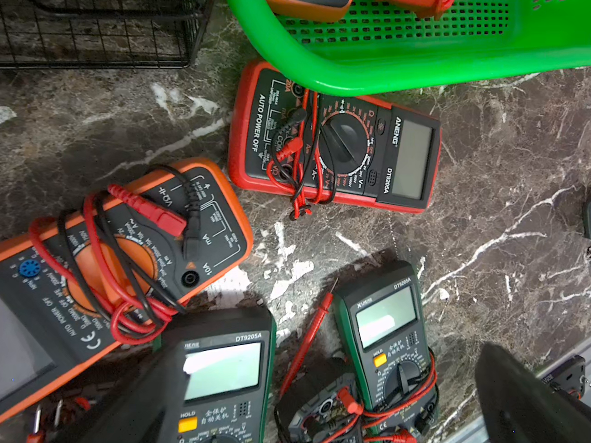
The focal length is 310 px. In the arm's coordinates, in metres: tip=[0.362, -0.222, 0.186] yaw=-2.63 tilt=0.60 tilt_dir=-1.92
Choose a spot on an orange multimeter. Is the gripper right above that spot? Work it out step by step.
Orange multimeter: at (4, 331)
Where the gripper would land: (244, 250)
Gap right in the picture ≈ -0.124 m
Gap up in the picture ≈ -0.025 m
Picture right, in the arm's axes = (cos(yaw), sin(yaw)) = (cos(-2.63), sin(-2.63)) = (-0.872, -0.490)
Picture up, in the arm's axes = (-sin(yaw), cos(yaw)) = (0.490, -0.872)
Move = gap right × picture right + gap up × picture up = -0.124 × (-0.872, -0.490) + (-0.025) × (0.490, -0.872) = (0.096, 0.083) m
Goal = tip + move = (0.362, -0.222) + (0.096, 0.083) = (0.458, -0.139) m
Length of the move = √(0.096² + 0.083²) = 0.127 m
Lined up (within 0.02 m)? 0.127 ≥ 0.02, so no
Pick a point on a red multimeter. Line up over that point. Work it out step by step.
Red multimeter: at (379, 143)
Where the gripper would land: (244, 250)
Gap right in the picture ≈ 0.113 m
Gap up in the picture ≈ 0.070 m
Picture right, in the arm's axes = (cos(yaw), sin(yaw)) = (cos(-2.63), sin(-2.63)) = (-0.872, -0.490)
Picture up, in the arm's axes = (-sin(yaw), cos(yaw)) = (0.490, -0.872)
Move = gap right × picture right + gap up × picture up = 0.113 × (-0.872, -0.490) + 0.070 × (0.490, -0.872) = (-0.064, -0.116) m
Goal = tip + move = (0.362, -0.222) + (-0.064, -0.116) = (0.298, -0.338) m
Length of the move = √((-0.064)² + (-0.116)²) = 0.132 m
Already lined up (within 0.02 m)? 0.132 ≥ 0.02, so no
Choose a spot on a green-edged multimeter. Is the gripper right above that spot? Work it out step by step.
Green-edged multimeter: at (379, 312)
Where the gripper would land: (244, 250)
Gap right in the picture ≈ 0.122 m
Gap up in the picture ≈ -0.074 m
Picture right, in the arm's axes = (cos(yaw), sin(yaw)) = (cos(-2.63), sin(-2.63)) = (-0.872, -0.490)
Picture up, in the arm's axes = (-sin(yaw), cos(yaw)) = (0.490, -0.872)
Move = gap right × picture right + gap up × picture up = 0.122 × (-0.872, -0.490) + (-0.074) × (0.490, -0.872) = (-0.143, 0.005) m
Goal = tip + move = (0.362, -0.222) + (-0.143, 0.005) = (0.219, -0.217) m
Length of the move = √((-0.143)² + 0.005²) = 0.143 m
Lined up (within 0.02 m)? 0.143 ≥ 0.02, so no
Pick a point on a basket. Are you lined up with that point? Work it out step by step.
Basket: at (546, 8)
Where the gripper would land: (244, 250)
Gap right in the picture ≈ 0.320 m
Gap up in the picture ≈ 0.207 m
Picture right, in the arm's axes = (cos(yaw), sin(yaw)) = (cos(-2.63), sin(-2.63)) = (-0.872, -0.490)
Picture up, in the arm's axes = (-sin(yaw), cos(yaw)) = (0.490, -0.872)
Move = gap right × picture right + gap up × picture up = 0.320 × (-0.872, -0.490) + 0.207 × (0.490, -0.872) = (-0.178, -0.337) m
Goal = tip + move = (0.362, -0.222) + (-0.178, -0.337) = (0.184, -0.559) m
Length of the move = √((-0.178)² + (-0.337)²) = 0.381 m
Lined up (within 0.02 m)? 0.381 ≥ 0.02, so no
